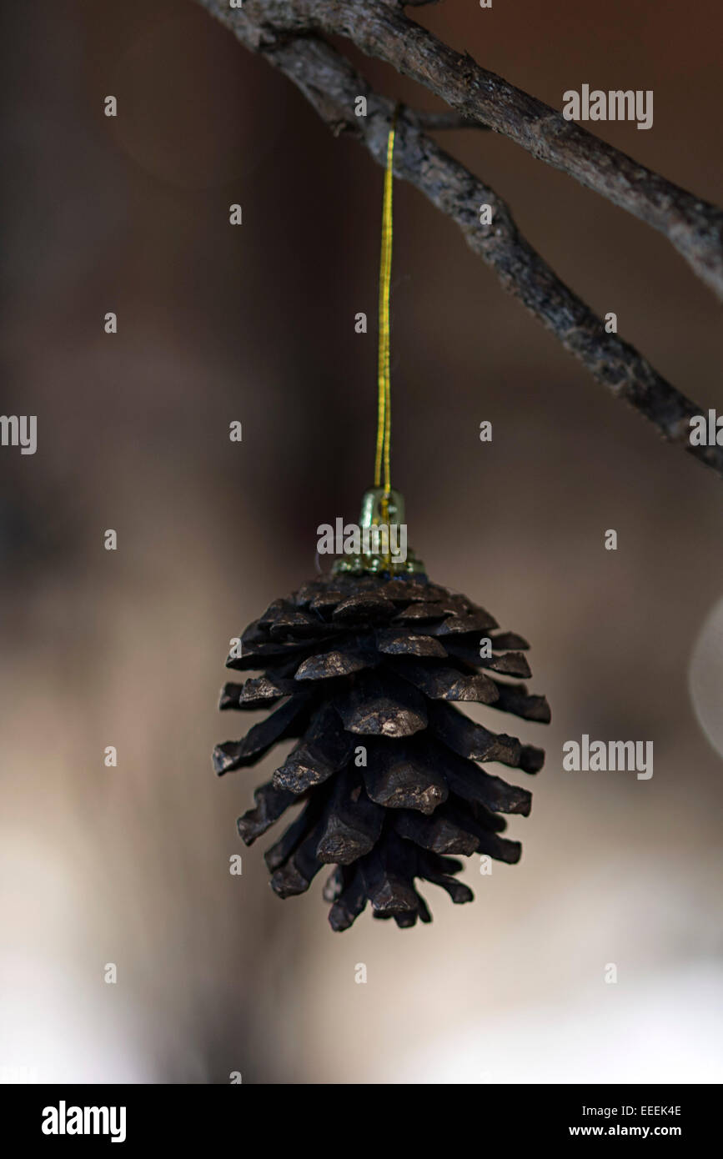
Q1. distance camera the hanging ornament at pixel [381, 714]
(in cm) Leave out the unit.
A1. 14.1

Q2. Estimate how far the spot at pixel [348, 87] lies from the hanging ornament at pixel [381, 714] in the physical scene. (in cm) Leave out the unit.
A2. 10.6

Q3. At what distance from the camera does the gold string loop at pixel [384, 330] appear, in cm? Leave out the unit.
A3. 17.8

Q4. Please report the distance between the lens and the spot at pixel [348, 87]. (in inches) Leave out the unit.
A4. 6.8

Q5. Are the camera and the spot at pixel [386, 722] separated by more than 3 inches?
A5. yes

